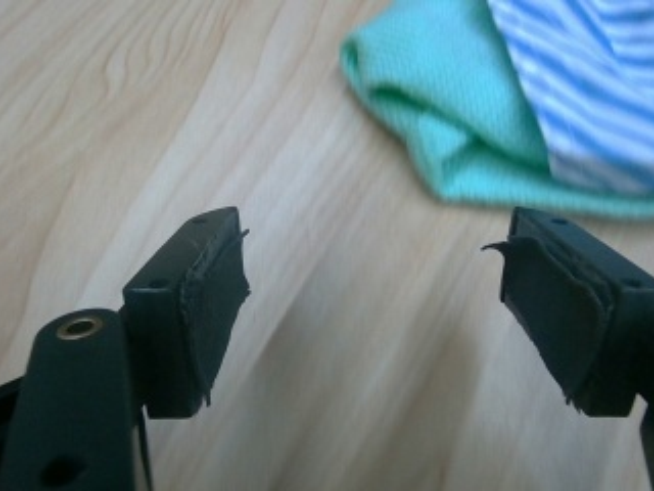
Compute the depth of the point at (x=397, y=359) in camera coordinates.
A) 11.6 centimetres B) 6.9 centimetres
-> A
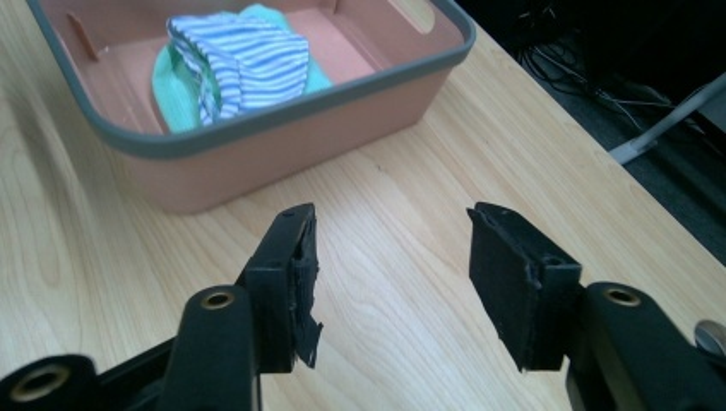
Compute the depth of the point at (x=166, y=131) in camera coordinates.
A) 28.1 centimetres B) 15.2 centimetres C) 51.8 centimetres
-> A
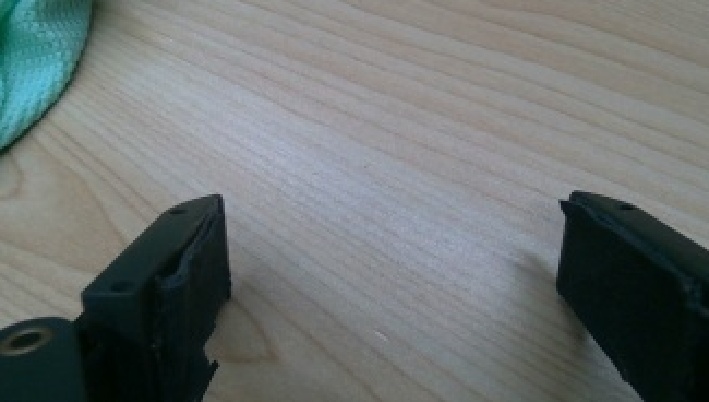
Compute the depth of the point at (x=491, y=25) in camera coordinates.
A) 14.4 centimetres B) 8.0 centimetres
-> A
